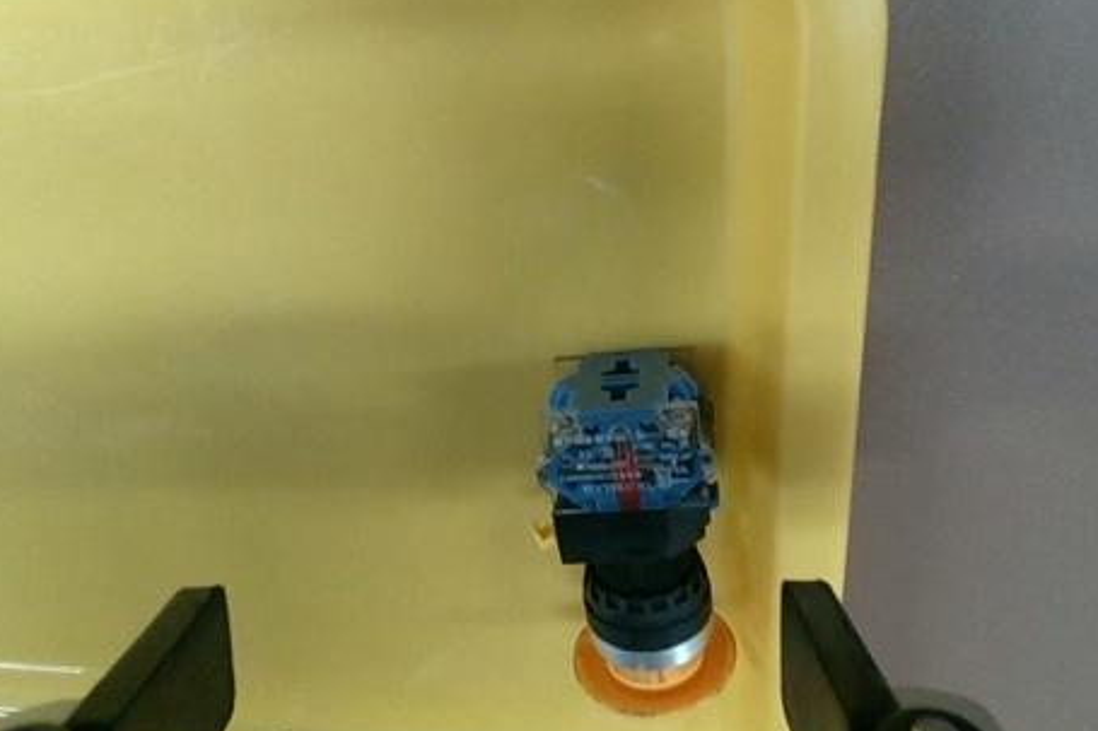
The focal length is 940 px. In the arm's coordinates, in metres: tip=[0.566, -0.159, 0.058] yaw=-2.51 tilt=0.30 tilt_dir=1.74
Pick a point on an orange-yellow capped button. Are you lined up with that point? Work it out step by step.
Orange-yellow capped button: pixel (628, 524)
Spot straight below the gripper: (535, 488)
Offset right in the picture ~ 0.019 m
Offset up in the picture ~ -0.006 m
Picture right, in the arm's axes = (cos(yaw), sin(yaw)) = (cos(-2.51), sin(-2.51)) = (-0.807, -0.590)
Picture up, in the arm's axes = (-sin(yaw), cos(yaw)) = (0.590, -0.807)
Move = offset right * picture right + offset up * picture up = 0.019 * (-0.807, -0.590) + (-0.006) * (0.590, -0.807) = (-0.019, -0.006) m
Target = tip + move = (0.566, -0.159) + (-0.019, -0.006) = (0.547, -0.165) m
Distance to move = sqrt((-0.019)**2 + (-0.006)**2) = 0.01992 m
Lined up (within 0.02 m)? 0.01992 < 0.02, so yes
